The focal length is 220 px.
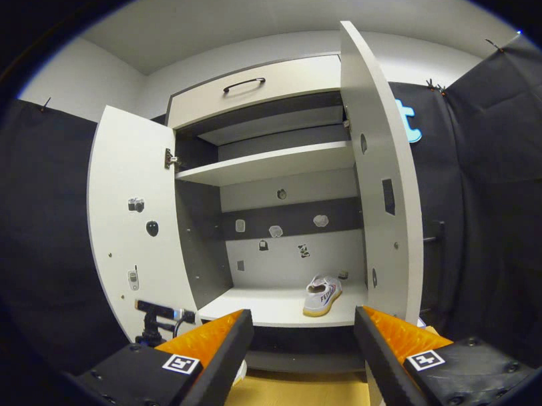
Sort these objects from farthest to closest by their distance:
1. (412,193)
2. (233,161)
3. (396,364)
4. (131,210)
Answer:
(233,161) → (131,210) → (412,193) → (396,364)

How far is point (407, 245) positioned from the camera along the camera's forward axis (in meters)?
0.157

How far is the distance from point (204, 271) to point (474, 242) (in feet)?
3.869

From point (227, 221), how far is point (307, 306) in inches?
18.96

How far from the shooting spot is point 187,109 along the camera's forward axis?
21.32 inches

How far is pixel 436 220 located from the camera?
0.796 meters

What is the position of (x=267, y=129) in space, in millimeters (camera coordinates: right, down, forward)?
(-16, -290, 700)

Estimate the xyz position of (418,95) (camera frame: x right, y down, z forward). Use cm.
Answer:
(78.5, -70.7, 83.7)

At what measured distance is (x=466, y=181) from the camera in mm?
721

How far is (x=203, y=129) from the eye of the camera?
59.7 cm

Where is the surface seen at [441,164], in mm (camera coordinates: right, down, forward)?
(829, -237, 795)

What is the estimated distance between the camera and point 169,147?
21.23 inches

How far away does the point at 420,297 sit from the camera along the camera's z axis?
5.72 inches

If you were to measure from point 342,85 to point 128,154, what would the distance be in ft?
1.653

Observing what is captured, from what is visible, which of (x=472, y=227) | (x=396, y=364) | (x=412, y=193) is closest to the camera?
(x=396, y=364)

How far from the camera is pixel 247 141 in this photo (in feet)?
2.616

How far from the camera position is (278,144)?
2.504 feet

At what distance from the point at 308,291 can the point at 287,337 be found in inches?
11.38

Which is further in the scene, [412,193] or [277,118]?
[277,118]

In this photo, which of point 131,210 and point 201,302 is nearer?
point 131,210

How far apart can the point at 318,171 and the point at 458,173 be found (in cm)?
77.9

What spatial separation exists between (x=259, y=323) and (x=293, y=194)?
49.3cm

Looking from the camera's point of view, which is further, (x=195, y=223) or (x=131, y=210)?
(x=195, y=223)
